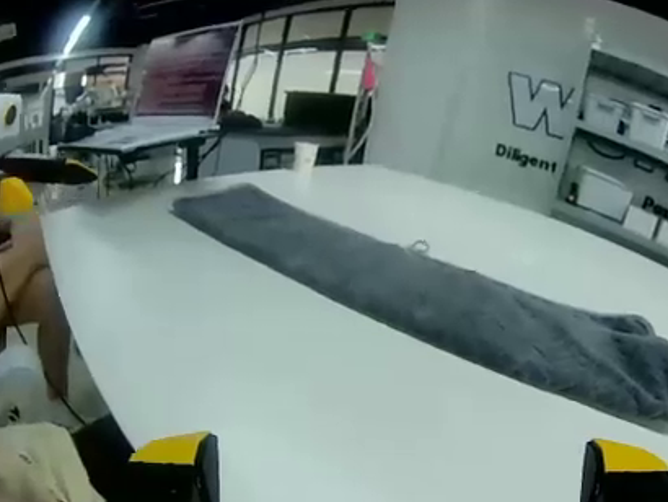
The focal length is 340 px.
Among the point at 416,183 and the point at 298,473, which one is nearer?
the point at 298,473

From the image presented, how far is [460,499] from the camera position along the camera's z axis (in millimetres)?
144

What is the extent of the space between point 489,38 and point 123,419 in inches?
121.31

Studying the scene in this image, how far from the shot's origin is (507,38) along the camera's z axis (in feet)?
7.038

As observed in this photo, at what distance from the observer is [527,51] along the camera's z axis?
6.856ft

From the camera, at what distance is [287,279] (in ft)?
1.221

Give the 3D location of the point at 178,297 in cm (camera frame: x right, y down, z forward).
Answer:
(-15.4, 4.1, 31.2)

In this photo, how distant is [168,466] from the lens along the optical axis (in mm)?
72

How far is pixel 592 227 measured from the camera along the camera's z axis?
1829mm

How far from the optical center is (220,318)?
11.42 inches

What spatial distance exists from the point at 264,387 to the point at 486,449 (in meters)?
0.154

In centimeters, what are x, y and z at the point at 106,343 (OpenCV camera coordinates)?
(-19.2, 6.8, 23.3)

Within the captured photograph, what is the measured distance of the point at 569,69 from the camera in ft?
6.327

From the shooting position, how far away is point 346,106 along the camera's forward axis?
3.195 metres

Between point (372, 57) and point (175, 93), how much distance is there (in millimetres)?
2413

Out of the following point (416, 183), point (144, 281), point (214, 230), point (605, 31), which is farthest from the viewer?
point (605, 31)

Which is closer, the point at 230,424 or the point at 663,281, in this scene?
the point at 230,424

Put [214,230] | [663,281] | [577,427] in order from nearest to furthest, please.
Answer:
1. [577,427]
2. [214,230]
3. [663,281]

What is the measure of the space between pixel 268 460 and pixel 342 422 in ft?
0.181

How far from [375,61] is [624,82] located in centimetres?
205.4

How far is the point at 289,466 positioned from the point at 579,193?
2387mm

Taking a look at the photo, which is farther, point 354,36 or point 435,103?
point 354,36

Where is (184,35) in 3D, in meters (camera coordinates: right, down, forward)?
(-0.388, -0.535, 0.675)
